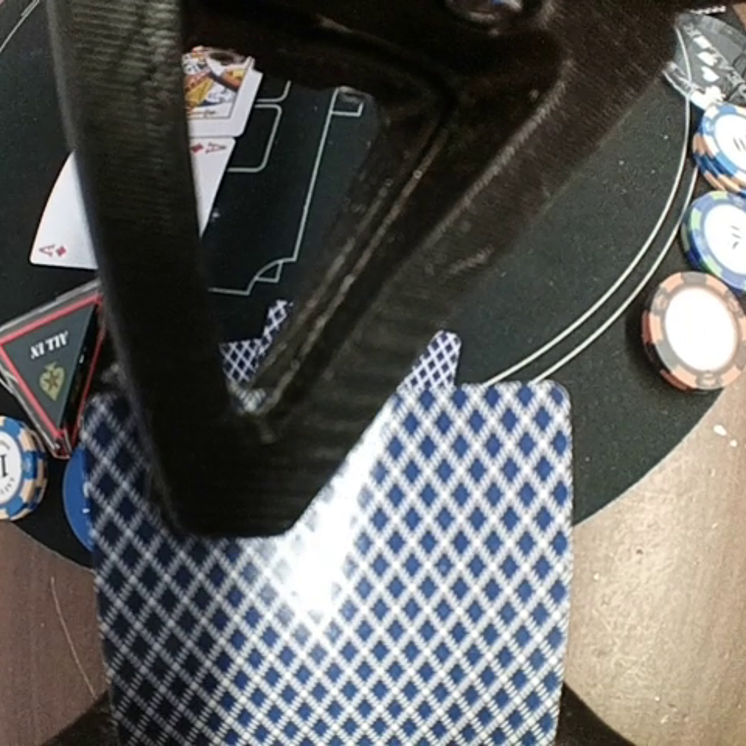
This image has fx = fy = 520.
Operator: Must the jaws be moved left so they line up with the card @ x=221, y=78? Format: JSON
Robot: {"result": true}
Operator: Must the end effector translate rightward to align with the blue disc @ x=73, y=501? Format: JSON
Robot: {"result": false}
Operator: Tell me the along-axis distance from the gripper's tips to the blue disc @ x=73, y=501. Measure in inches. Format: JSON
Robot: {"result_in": 3.0}
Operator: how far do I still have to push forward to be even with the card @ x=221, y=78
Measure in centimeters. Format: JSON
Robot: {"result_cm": 17.1}
